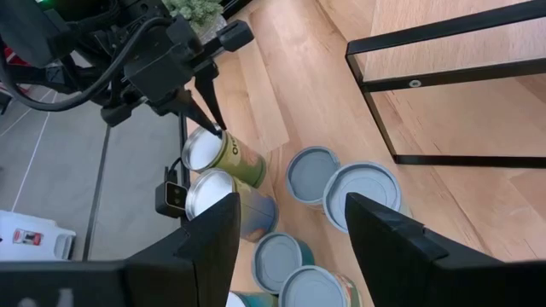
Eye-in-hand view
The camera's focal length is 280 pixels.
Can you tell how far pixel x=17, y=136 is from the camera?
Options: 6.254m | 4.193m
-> 4.193m
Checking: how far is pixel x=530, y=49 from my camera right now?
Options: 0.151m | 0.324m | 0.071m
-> 0.151m
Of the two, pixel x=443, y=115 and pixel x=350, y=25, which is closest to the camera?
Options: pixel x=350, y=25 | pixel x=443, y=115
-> pixel x=443, y=115
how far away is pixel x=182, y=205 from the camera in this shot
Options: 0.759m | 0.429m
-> 0.429m
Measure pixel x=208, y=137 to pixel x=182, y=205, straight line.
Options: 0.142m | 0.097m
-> 0.142m
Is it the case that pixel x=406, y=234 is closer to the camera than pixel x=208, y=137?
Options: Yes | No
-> Yes
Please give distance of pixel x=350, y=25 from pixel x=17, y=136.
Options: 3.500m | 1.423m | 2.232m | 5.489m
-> 5.489m
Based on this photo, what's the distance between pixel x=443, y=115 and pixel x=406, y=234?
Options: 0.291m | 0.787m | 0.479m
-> 0.291m
